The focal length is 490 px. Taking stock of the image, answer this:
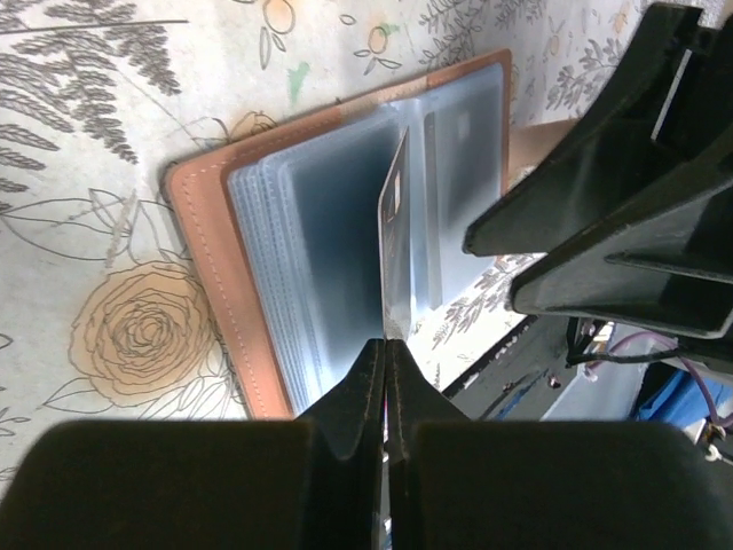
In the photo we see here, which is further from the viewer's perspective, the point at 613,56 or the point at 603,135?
the point at 613,56

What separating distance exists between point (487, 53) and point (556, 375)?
29.2cm

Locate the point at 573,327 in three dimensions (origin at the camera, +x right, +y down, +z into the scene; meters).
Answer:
(0.169, 0.043, 0.393)

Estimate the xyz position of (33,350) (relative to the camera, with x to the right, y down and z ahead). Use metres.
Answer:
(-0.075, 0.017, 0.115)

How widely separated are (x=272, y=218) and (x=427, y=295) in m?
0.09

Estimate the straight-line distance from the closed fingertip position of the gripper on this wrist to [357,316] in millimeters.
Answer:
28

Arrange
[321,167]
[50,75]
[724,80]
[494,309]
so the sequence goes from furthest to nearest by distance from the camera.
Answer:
[494,309]
[724,80]
[321,167]
[50,75]

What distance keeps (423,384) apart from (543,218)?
125 mm

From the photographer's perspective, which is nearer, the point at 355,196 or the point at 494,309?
the point at 355,196

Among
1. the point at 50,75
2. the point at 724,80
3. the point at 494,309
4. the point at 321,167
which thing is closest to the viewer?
the point at 50,75

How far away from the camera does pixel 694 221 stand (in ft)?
0.52

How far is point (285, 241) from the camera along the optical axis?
140mm

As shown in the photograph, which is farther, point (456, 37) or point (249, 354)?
point (456, 37)

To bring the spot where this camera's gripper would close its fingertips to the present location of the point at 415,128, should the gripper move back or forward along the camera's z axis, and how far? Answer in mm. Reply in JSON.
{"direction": "forward", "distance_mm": 21}

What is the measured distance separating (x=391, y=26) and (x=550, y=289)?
10.2 centimetres

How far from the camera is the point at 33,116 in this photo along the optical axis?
0.335 feet

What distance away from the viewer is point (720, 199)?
0.508 feet

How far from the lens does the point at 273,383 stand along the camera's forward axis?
16.7 centimetres

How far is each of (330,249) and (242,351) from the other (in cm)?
4.1

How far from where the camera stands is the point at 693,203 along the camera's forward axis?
0.14 m

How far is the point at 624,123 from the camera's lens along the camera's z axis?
0.18 m

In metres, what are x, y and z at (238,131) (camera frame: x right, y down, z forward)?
(-0.034, -0.039, 0.135)

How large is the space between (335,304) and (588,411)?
0.50m

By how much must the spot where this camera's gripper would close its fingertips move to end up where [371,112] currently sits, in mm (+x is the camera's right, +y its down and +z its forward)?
(-5, -74, 14)

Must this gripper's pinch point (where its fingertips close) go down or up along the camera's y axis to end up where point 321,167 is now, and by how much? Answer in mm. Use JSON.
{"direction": "up", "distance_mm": 50}

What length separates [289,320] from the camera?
154 mm

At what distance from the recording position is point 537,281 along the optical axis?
0.16 metres
